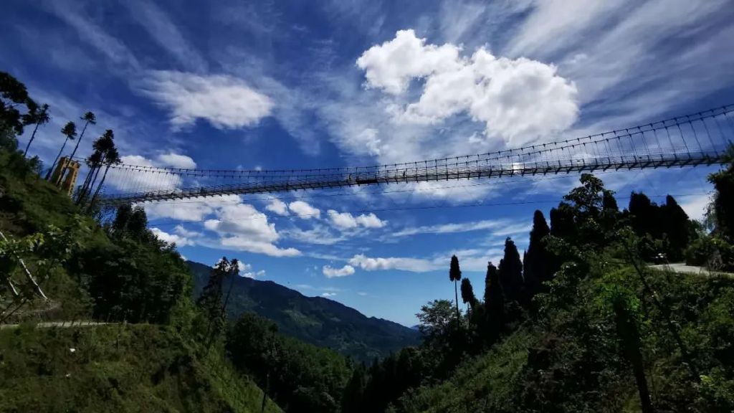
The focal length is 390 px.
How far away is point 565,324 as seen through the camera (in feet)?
47.3

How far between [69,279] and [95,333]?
12126 millimetres

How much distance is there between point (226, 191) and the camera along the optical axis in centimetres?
5122

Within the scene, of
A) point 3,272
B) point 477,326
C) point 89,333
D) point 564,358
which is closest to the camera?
point 3,272

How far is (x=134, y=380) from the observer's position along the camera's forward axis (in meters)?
30.1

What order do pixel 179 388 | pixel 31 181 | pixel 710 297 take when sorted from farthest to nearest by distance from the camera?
pixel 31 181
pixel 179 388
pixel 710 297

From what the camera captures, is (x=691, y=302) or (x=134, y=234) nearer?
(x=691, y=302)

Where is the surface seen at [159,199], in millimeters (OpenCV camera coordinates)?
(-32366, -1062, 61375)

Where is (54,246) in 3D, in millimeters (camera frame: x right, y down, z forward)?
(-6091, 774, 7660)

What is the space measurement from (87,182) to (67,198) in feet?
62.6

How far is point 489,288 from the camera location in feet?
208

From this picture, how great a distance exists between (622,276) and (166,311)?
166ft

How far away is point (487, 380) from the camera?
3391 centimetres

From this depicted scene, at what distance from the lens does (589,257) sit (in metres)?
13.4

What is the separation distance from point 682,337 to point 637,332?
109 cm

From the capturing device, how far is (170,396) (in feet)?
111

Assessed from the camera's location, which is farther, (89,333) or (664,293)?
(89,333)

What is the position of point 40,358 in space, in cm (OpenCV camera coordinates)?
(-1990, 928, 2398)

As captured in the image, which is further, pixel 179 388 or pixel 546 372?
pixel 179 388

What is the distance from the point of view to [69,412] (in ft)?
75.5

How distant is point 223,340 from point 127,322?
40680mm

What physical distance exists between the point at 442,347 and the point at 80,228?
221ft

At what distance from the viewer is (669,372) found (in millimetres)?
17297
